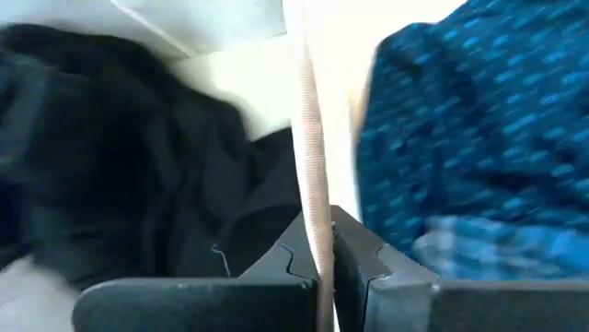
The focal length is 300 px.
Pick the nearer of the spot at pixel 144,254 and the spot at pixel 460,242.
The spot at pixel 460,242.
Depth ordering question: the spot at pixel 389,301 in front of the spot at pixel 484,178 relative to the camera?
Yes.
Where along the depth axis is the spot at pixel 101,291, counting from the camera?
34mm.
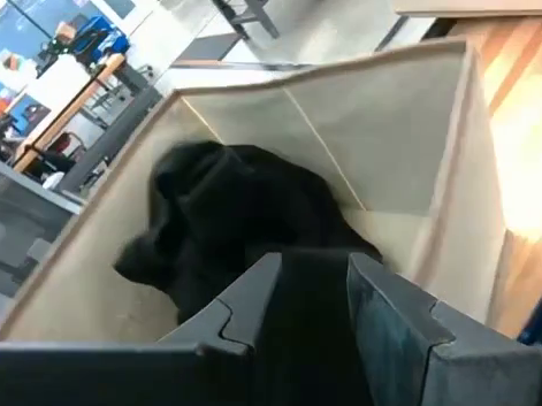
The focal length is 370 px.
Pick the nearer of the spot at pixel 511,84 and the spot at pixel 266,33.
The spot at pixel 511,84.
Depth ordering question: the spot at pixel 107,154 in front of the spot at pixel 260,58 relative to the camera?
Yes.
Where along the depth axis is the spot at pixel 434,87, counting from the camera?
233mm.
